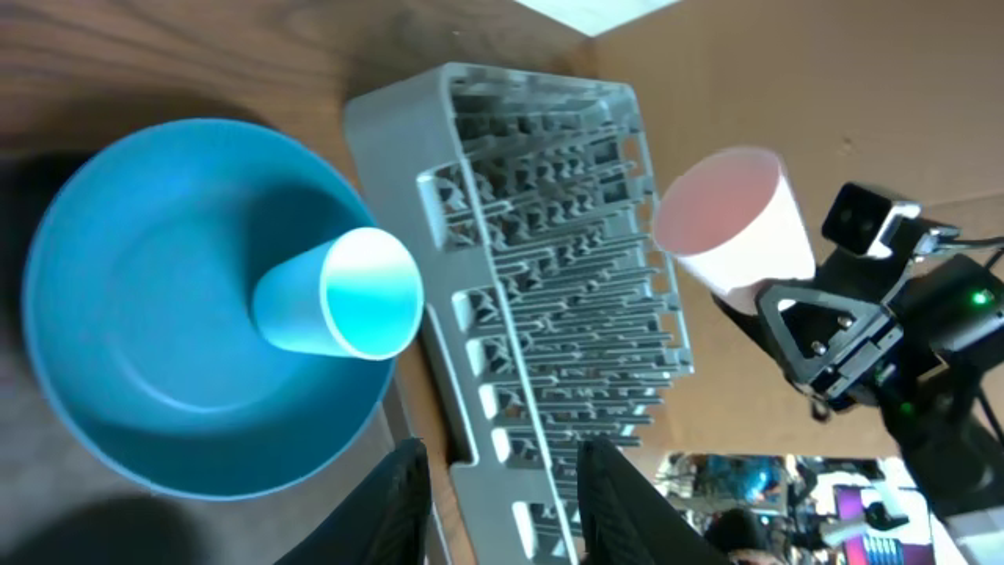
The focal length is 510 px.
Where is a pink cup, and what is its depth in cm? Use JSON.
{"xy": [727, 222], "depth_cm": 26.8}
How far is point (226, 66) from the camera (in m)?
0.333
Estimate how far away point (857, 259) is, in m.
0.336
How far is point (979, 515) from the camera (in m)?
0.333
